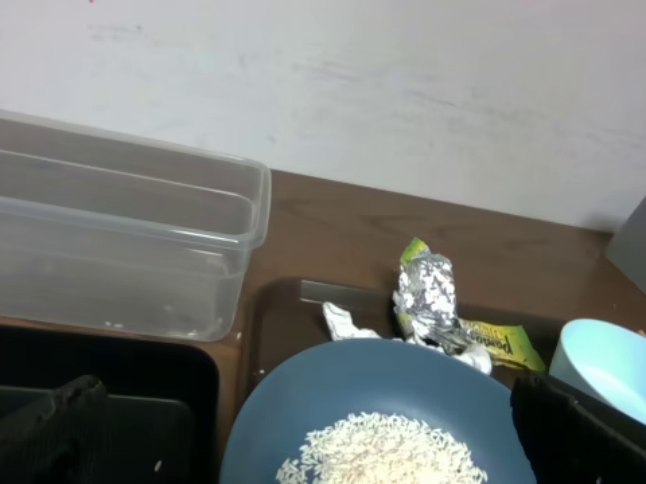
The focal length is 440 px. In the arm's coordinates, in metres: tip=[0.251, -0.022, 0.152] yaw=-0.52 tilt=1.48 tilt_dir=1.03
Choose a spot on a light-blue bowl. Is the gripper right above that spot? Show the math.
Light-blue bowl: at (611, 363)
Going straight down, the gripper lands: below the image
Offset right in the image ~ 0.297 m
Offset up in the image ~ 0.196 m
Image right, in the arm's axes = (cos(yaw), sin(yaw)) = (cos(-0.52), sin(-0.52)) = (0.868, -0.497)
Image up, in the arm's axes = (-sin(yaw), cos(yaw)) = (0.497, 0.868)
Move = offset right * image right + offset up * image up = 0.297 * (0.868, -0.497) + 0.196 * (0.497, 0.868) = (0.355, 0.023) m
Goal = tip + move = (0.251, -0.022) + (0.355, 0.023) = (0.606, 0.001) m
Distance to move = sqrt(0.355**2 + 0.023**2) = 0.356 m
Lined up (within 0.02 m)? 0.356 >= 0.02, so no
